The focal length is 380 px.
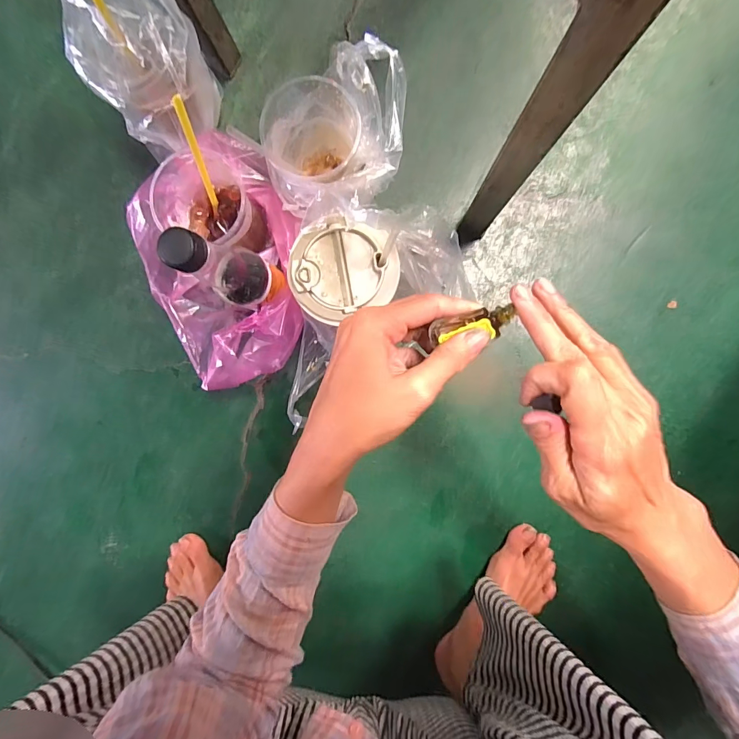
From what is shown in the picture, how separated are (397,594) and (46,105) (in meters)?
0.79

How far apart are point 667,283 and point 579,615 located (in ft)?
1.41

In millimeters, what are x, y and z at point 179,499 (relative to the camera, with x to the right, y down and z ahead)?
(-256, 176, 517)

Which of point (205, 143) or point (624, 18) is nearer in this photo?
point (624, 18)

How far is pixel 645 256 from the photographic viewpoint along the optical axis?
0.46 metres

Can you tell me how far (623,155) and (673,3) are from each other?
0.18 metres

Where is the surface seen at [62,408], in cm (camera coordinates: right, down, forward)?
(-41.5, 5.2, 51.9)

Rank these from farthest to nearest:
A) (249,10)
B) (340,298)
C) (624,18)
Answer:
1. (249,10)
2. (340,298)
3. (624,18)

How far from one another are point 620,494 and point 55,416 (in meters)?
0.64

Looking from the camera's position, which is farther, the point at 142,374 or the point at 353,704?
the point at 142,374

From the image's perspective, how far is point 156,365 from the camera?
0.51 m

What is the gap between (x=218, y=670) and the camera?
0.819ft

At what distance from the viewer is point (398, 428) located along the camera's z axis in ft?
0.68

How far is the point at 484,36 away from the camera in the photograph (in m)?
0.47

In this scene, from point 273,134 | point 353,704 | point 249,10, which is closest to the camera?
point 273,134

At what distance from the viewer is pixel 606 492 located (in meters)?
0.19

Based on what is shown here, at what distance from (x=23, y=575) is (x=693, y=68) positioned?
107.6cm

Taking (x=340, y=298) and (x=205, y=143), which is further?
(x=205, y=143)

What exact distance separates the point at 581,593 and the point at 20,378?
79.3cm

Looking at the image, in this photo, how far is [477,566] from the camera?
501 millimetres

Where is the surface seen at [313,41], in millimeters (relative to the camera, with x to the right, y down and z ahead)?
(-69, -404, 474)

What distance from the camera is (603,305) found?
473 millimetres

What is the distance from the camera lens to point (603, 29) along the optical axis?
17.5cm
